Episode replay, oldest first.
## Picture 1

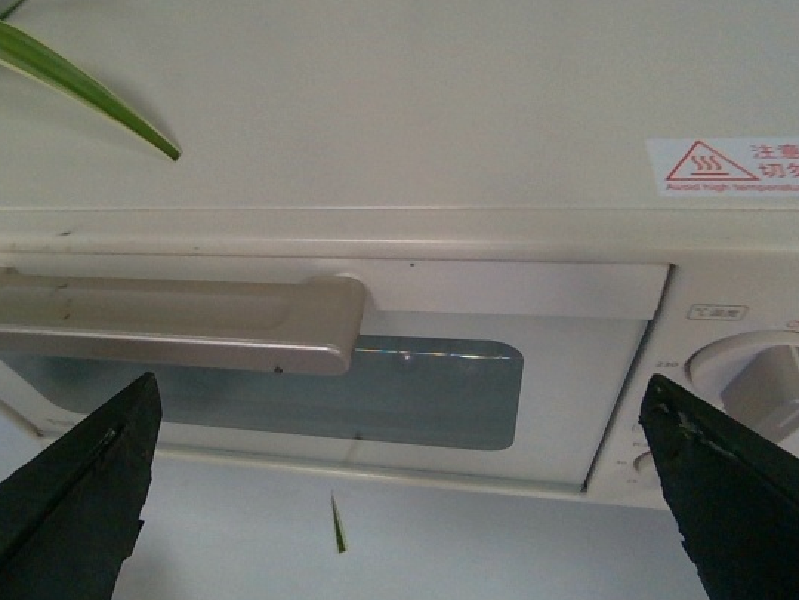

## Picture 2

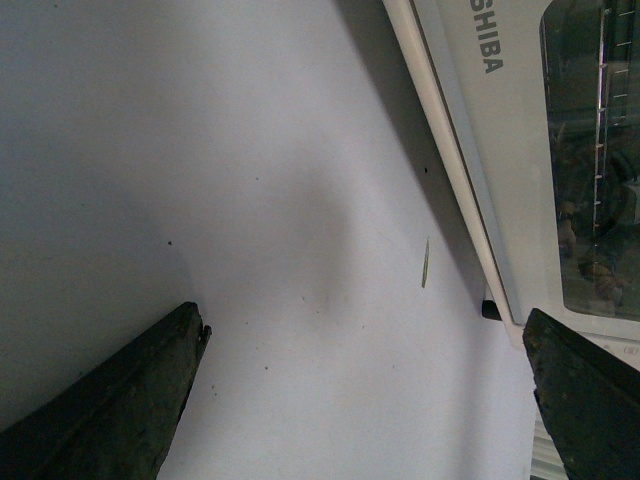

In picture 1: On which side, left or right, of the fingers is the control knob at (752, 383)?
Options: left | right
right

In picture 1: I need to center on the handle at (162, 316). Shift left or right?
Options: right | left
left

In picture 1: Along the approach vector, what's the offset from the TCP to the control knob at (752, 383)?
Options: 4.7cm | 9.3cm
4.7cm

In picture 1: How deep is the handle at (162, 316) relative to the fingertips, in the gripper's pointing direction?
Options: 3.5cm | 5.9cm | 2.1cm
5.9cm

